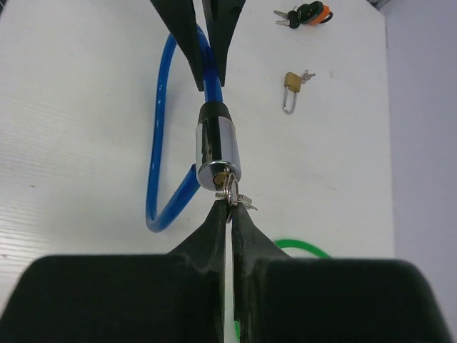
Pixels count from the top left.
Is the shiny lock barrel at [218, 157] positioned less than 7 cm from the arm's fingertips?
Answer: Yep.
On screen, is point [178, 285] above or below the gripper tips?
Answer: Below.
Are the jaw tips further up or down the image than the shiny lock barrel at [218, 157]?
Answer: Down.
